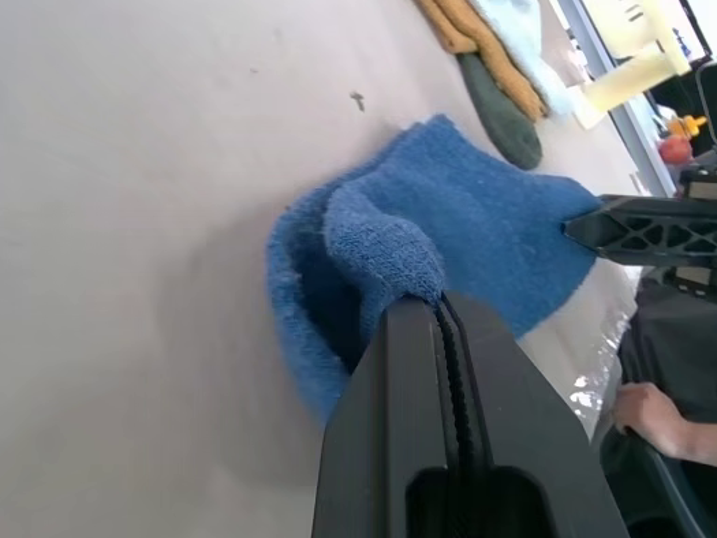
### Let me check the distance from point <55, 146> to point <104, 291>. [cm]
My estimate is 3.4 cm.

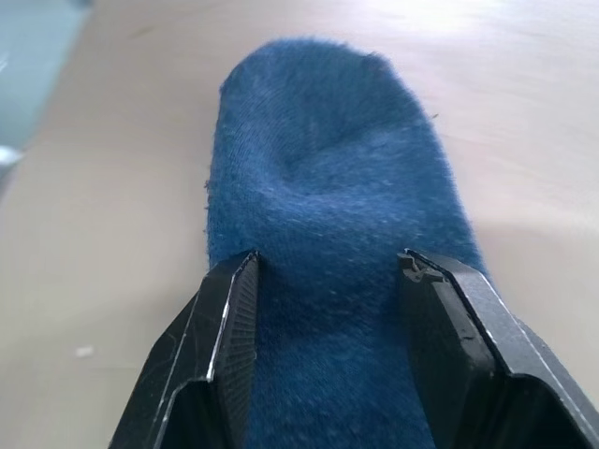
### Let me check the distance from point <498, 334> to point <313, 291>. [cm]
My estimate is 4.5 cm.

